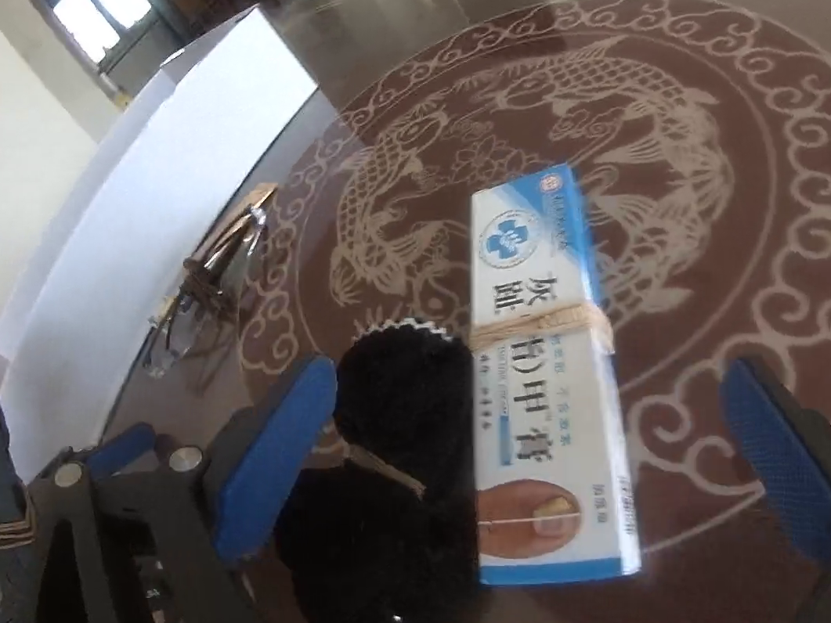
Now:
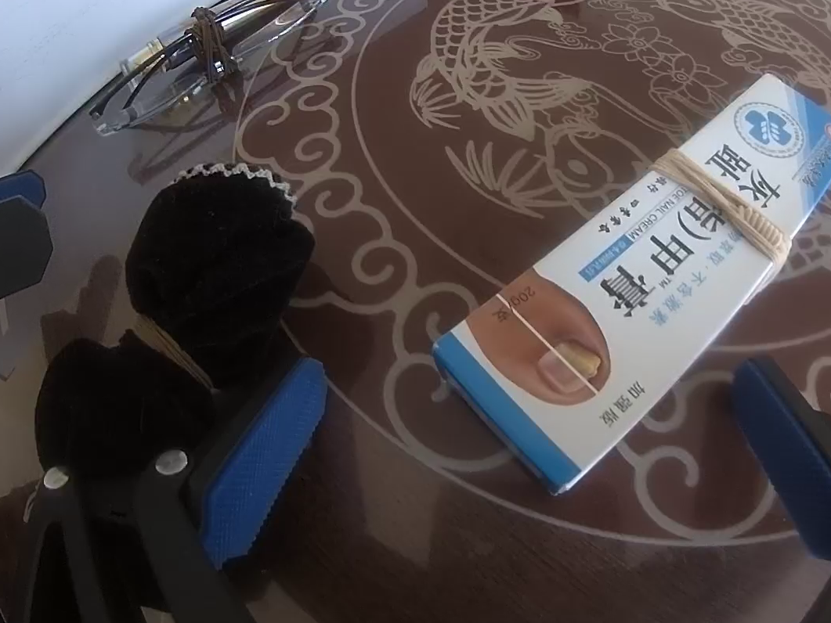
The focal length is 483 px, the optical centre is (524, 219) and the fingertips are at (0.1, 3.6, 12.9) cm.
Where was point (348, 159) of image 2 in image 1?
[303, 347]
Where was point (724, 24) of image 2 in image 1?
[555, 94]
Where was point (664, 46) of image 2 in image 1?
[499, 152]
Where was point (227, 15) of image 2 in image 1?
[206, 258]
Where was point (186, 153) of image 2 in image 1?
[220, 367]
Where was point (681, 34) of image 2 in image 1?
[514, 129]
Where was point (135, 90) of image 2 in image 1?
[168, 335]
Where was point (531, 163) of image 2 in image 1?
[406, 311]
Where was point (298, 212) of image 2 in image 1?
[284, 395]
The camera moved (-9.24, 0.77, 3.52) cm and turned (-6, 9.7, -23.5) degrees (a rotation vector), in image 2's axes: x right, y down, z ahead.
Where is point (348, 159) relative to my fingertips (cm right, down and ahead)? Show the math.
In image 1: (303, 347)
Lens distortion: too large to triangulate
Depth ≈ 15.7 cm
Right of the camera ≈ -6.0 cm
Down from the camera ≈ -2.1 cm
Offset = (right, down, depth) - fingertips = (-6.0, -2.1, 15.7) - (0.1, 3.6, 12.9) = (-6.1, -5.7, 2.8) cm
Between the fingers? no
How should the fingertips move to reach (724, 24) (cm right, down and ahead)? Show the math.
In image 1: (555, 94)
Lens distortion: too large to triangulate
Depth ≈ 20.9 cm
Right of the camera ≈ 9.8 cm
Down from the camera ≈ -9.6 cm
Offset = (right, down, depth) - fingertips = (9.8, -9.6, 20.9) - (0.1, 3.6, 12.9) = (9.7, -13.2, 8.0) cm
Between the fingers? no
